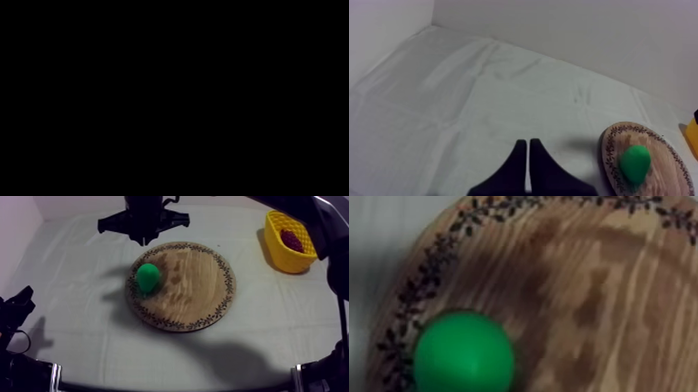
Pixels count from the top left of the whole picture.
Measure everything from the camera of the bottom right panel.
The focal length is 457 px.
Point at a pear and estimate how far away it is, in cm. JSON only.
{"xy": [463, 371], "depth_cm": 25.4}
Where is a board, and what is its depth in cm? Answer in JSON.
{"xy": [634, 344], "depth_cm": 30.0}
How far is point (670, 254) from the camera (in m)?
0.295
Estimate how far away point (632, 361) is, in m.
0.300
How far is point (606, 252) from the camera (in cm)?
30.3
